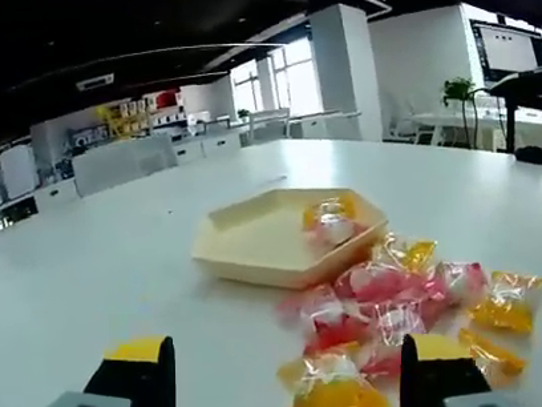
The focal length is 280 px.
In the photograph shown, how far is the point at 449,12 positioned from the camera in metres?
3.033

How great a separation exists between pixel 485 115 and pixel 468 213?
205.8 centimetres

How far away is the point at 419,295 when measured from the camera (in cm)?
16.1

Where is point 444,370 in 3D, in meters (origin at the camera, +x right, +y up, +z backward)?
(0.055, -0.054, -0.065)

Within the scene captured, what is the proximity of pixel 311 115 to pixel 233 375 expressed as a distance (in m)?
3.357

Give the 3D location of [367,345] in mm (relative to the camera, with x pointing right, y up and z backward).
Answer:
(57, -85, -146)

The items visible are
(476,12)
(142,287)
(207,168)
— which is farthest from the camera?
(476,12)

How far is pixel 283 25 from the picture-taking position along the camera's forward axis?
438.4 centimetres

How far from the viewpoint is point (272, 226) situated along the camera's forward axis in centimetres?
35.1

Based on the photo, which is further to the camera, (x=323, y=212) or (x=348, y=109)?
(x=348, y=109)

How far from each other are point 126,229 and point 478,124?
6.878ft

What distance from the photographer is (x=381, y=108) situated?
4122mm

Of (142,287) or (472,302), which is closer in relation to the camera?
(472,302)

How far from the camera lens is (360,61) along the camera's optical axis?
3.713 meters

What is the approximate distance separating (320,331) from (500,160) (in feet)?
2.031

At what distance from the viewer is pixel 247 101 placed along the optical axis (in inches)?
225.29

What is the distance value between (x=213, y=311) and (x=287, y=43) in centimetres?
570.6

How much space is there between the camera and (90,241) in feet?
1.382

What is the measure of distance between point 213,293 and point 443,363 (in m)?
0.210

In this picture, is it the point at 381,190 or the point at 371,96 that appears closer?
the point at 381,190

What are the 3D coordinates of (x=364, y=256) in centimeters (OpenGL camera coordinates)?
(8.4, -4.7, -23.9)

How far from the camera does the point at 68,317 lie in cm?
21.9

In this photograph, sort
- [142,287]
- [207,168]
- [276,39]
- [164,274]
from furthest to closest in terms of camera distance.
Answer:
[276,39], [207,168], [164,274], [142,287]
